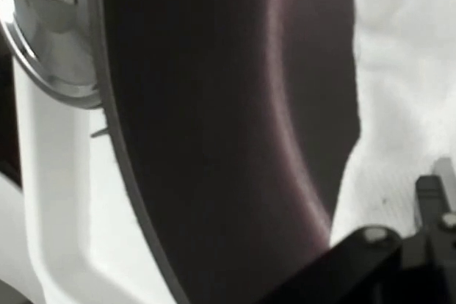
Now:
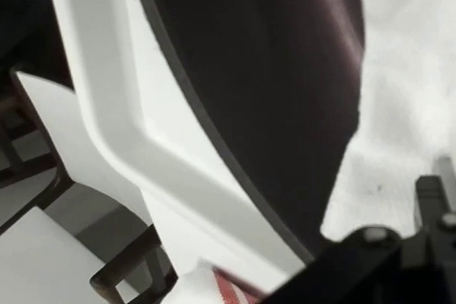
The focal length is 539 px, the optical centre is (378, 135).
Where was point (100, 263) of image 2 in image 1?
out of view
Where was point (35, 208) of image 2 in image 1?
out of view
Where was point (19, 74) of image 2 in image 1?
out of view
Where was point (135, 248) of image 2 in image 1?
out of view
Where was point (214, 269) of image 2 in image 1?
out of view
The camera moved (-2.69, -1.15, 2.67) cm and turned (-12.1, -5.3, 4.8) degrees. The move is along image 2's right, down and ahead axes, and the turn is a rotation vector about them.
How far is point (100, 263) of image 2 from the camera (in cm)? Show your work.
In image 1: out of view, so can't triangulate
Depth by eye ≈ 145.1 cm
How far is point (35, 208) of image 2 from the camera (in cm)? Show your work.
In image 1: out of view, so can't triangulate
Depth by eye ≈ 149.9 cm
